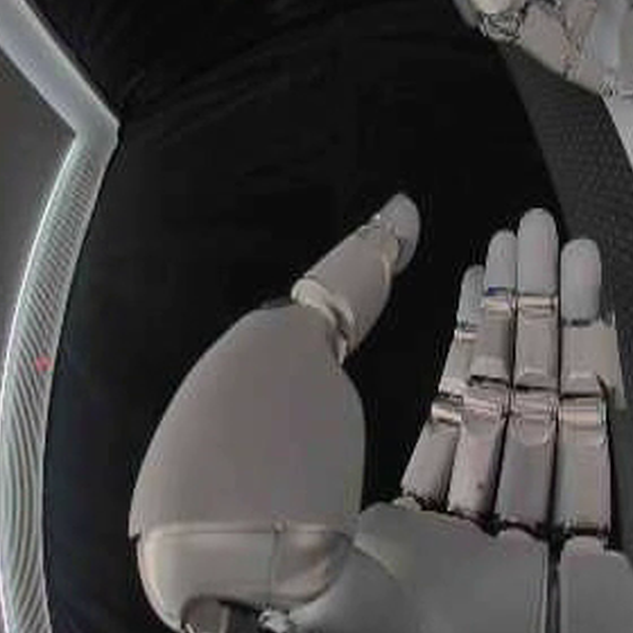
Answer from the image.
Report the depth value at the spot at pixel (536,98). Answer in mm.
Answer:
294
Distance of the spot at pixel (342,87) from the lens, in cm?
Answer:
99.6
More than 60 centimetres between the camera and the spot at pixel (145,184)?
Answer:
Yes
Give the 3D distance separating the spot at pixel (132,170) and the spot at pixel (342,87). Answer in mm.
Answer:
991
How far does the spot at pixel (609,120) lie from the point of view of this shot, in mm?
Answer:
163
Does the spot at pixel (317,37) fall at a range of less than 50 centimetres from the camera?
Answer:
No
